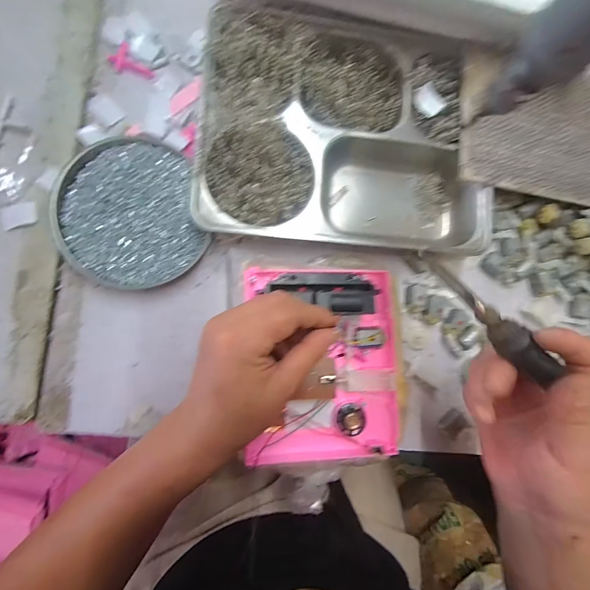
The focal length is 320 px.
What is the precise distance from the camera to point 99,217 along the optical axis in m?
0.284

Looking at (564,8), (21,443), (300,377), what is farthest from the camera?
(21,443)

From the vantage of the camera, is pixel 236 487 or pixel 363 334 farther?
pixel 236 487

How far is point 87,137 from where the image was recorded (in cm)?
29.3

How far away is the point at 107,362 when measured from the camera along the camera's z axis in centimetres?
28.7

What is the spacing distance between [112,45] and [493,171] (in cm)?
38.7

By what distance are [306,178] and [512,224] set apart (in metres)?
0.235

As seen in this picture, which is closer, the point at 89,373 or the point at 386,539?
the point at 89,373

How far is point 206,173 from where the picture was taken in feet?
0.904

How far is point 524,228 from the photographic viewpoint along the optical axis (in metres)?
0.347

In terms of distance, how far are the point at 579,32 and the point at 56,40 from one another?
1.322ft

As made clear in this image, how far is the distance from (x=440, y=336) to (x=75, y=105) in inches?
16.90

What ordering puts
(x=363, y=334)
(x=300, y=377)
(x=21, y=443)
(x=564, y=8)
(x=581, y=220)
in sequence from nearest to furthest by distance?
(x=564, y=8) < (x=300, y=377) < (x=363, y=334) < (x=581, y=220) < (x=21, y=443)

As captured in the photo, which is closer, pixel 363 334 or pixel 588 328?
pixel 363 334

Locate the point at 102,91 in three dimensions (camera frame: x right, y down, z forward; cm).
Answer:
(-18.9, -19.9, 30.3)

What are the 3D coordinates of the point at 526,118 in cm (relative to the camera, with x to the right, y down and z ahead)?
(22.9, -17.6, 31.8)

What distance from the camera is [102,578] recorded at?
225mm

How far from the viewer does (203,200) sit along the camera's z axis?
27.4 cm

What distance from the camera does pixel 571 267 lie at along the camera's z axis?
0.348 metres

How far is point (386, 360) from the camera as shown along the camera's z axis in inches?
11.39

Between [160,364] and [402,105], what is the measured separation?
1.143ft

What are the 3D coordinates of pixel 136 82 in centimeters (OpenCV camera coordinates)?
(-15.6, -20.8, 30.6)

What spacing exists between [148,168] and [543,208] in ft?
1.307
